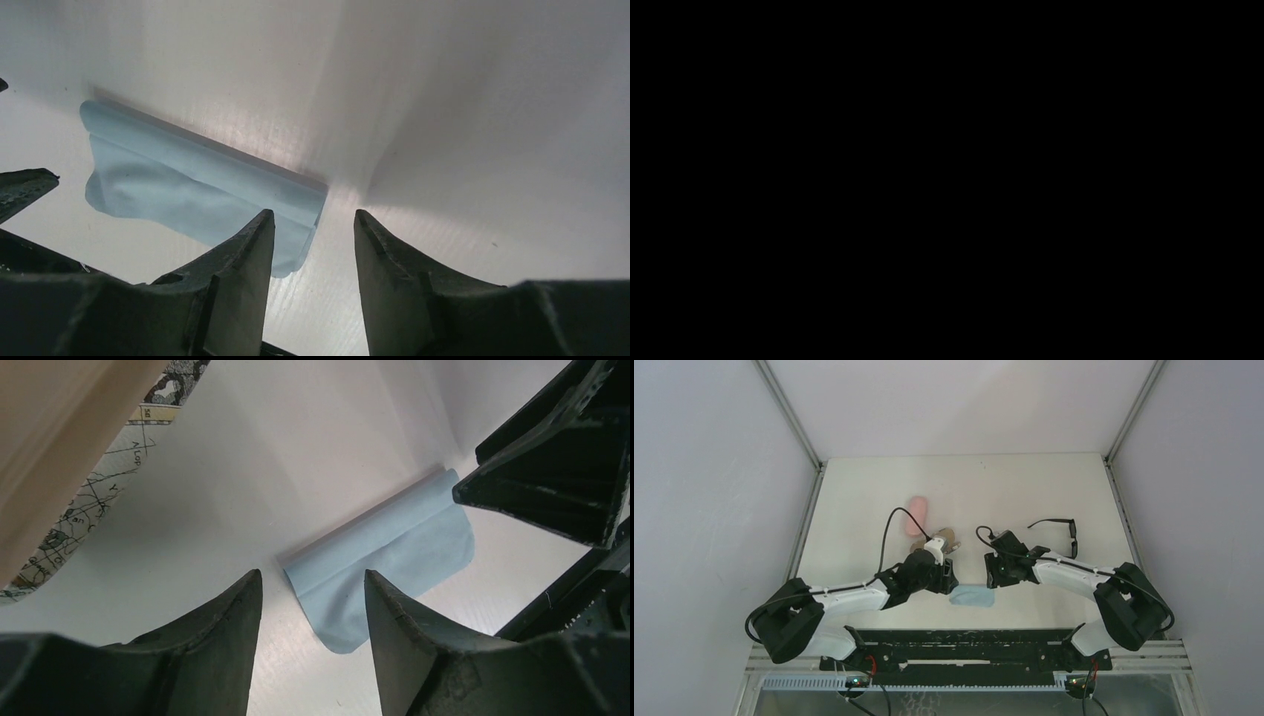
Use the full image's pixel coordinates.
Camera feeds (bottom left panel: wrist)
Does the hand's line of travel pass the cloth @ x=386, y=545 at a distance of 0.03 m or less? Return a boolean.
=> False
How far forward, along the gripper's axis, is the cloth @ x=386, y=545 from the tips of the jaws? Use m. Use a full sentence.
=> Moving straight along its axis, the tool tip reaches the level of the cloth @ x=386, y=545 after 0.049 m.
